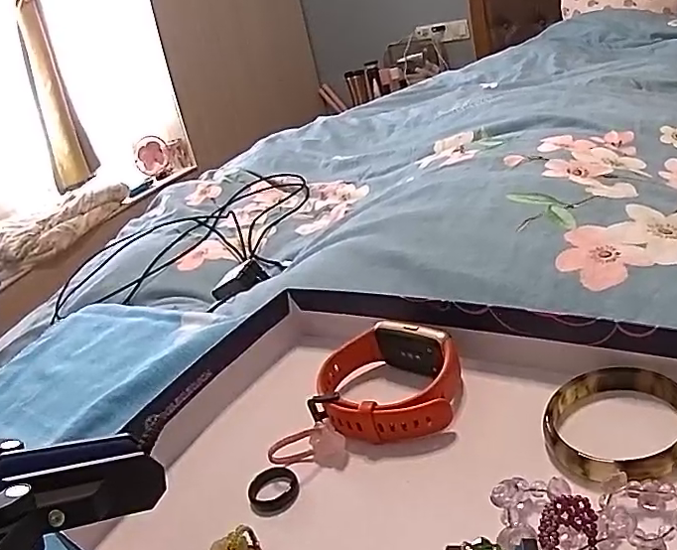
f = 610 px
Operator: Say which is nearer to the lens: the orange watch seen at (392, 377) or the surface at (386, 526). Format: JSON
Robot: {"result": "surface at (386, 526)"}
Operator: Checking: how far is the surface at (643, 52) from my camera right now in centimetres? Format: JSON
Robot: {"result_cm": 147.8}
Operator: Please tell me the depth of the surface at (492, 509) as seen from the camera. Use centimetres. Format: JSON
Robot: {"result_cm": 20.1}
